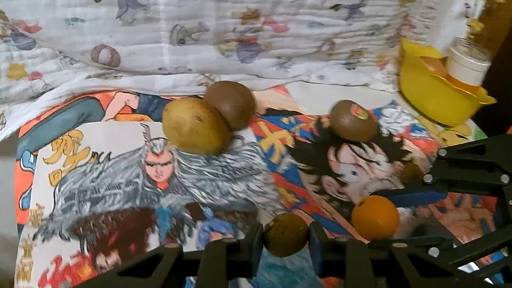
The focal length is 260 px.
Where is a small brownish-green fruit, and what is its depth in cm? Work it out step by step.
Location: (285, 234)
Edges: (268, 251), (303, 219)
Size in pixels = √((303 - 268)² + (251 - 219)²) = 47 px
Actual size ≈ 2.9 cm
Depth = focal length × actual size / size in pixels = 260 × 2.9 / 47 = 16.0 cm
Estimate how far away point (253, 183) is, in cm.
26.1
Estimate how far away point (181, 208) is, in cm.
22.0
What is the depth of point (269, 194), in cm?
25.7
